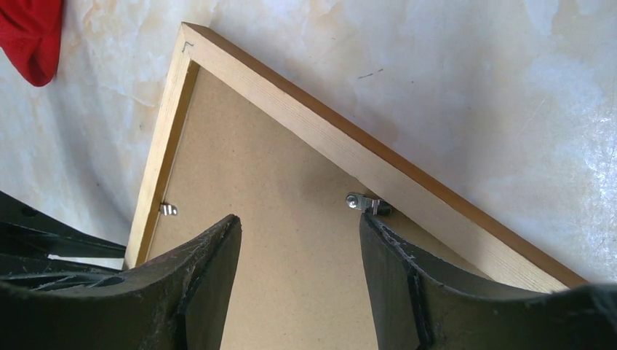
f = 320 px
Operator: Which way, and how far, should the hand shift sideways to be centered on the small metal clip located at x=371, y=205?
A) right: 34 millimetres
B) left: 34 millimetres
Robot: A
